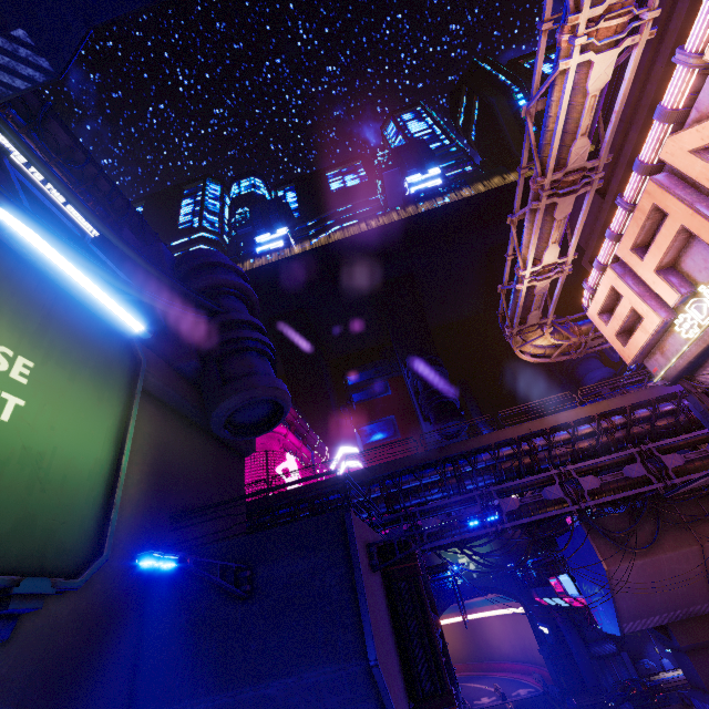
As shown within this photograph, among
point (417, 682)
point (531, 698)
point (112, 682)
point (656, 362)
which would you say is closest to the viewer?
point (112, 682)

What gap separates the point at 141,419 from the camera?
31.7 ft

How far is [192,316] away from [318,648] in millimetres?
9096

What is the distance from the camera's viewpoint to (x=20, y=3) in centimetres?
283

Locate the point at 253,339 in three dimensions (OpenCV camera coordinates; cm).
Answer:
(-347, -51, 1215)

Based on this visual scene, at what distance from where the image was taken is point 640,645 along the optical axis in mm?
42750

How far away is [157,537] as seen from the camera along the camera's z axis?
898 cm

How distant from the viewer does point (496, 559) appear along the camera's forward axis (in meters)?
49.3

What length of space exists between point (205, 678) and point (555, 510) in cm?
2156

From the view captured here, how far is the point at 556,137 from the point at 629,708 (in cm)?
4696

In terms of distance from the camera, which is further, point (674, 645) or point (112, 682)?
point (674, 645)

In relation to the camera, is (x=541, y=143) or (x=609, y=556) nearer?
(x=541, y=143)

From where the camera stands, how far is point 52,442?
252 inches

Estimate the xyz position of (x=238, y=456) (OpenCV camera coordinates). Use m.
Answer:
(-4.72, 4.18, 14.45)

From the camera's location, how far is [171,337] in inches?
470

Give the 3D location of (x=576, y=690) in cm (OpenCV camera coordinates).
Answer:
(2324, 3518, 3709)

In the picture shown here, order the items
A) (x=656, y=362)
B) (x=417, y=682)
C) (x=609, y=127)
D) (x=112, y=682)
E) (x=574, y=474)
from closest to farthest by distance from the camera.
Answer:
(x=112, y=682) → (x=417, y=682) → (x=609, y=127) → (x=656, y=362) → (x=574, y=474)

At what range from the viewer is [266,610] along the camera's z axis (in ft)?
24.2

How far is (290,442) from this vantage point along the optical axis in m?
45.5

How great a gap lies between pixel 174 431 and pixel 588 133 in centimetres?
1834

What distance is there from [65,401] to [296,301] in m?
71.1

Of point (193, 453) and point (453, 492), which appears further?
point (453, 492)

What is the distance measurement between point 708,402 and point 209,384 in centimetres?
1926
